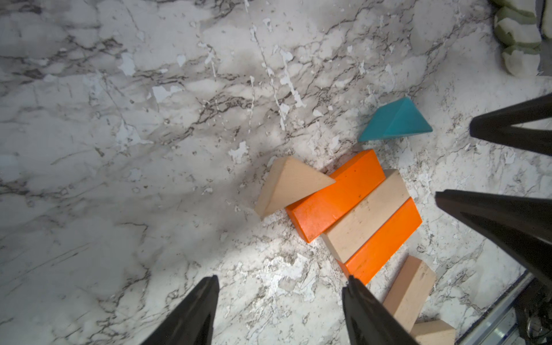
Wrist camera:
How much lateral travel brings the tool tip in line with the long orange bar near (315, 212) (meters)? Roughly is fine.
Right 0.03m.

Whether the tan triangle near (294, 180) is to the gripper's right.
Yep.

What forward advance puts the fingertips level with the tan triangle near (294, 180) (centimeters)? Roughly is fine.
Approximately 5cm.

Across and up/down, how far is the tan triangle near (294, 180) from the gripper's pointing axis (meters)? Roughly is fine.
Right 0.01m, up 0.03m.

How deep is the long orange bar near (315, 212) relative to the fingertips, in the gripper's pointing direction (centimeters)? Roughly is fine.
Approximately 6cm.

